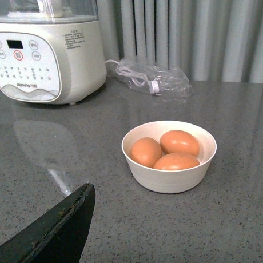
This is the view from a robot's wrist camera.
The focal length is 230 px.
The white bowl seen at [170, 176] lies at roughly 244 mm from the camera.
